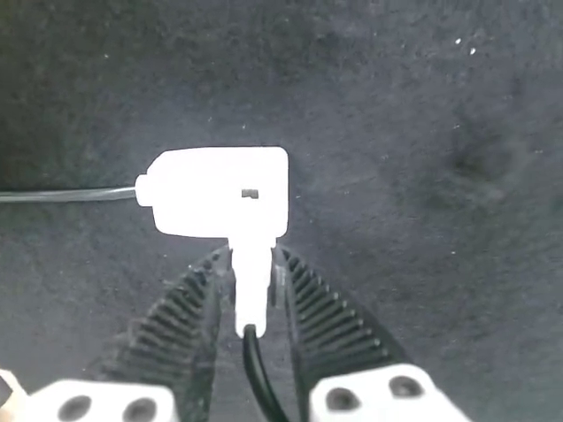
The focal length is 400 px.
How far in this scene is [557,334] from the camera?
202 mm

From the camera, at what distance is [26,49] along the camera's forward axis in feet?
0.441

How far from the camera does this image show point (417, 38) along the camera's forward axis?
137 mm

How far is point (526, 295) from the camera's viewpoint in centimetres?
19.0

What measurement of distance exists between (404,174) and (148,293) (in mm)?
122

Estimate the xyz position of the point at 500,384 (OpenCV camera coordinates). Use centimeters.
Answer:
(11.6, 9.2, 21.6)

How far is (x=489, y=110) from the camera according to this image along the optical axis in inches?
5.88

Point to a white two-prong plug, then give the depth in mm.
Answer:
(253,287), 125 mm

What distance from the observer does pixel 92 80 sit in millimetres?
140

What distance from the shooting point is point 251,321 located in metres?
0.123

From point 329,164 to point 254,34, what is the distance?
0.179 ft

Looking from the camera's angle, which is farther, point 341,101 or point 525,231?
point 525,231

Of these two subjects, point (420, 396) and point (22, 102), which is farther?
point (22, 102)

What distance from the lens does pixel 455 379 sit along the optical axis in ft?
0.698

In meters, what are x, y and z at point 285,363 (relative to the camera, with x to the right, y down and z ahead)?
(0.002, 0.076, 0.203)

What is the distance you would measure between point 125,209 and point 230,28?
8.1 cm

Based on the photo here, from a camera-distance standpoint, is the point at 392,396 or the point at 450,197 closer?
the point at 392,396

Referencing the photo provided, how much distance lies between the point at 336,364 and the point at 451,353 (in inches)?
5.76

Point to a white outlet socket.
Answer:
[216,193]
